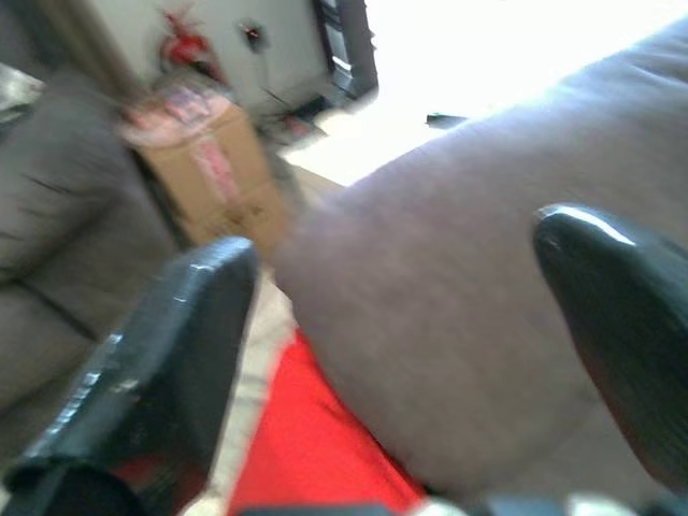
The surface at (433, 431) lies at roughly thirty-one centimetres from the camera.
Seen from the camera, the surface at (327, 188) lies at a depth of eighty-four centimetres.
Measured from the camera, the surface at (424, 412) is thirty-one centimetres away.
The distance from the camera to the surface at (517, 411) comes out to thirty-one centimetres.
